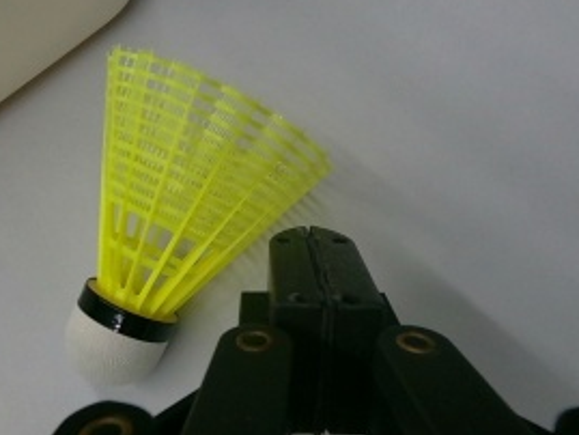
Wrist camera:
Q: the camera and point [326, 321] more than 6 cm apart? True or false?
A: true
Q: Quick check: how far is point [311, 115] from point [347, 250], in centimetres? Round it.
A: roughly 8 cm
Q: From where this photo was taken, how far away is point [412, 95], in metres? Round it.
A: roughly 0.16 m
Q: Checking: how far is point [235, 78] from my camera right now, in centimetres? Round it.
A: roughly 18 cm
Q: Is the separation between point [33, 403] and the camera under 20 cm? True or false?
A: true
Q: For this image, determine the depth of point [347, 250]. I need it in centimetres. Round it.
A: roughly 10 cm
